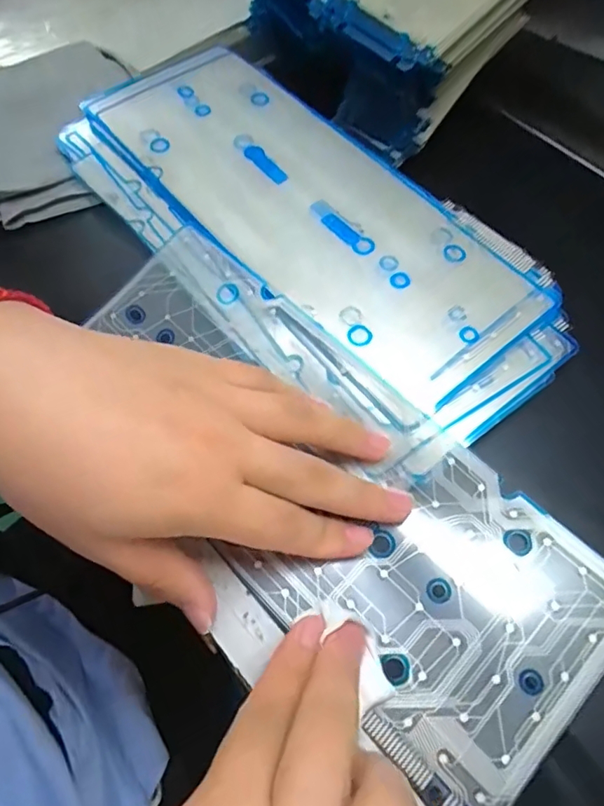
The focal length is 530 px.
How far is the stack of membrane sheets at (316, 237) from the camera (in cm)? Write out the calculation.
Opposite edges: (156, 70), (503, 417)
True span ≈ 27.8 cm
Apparent span = sqrt((503 - 156)^2 + (417 - 70)^2) = 491 px
Depth = focal length * true span / apparent span = 530 * 27.8 / 491 = 30.0 cm
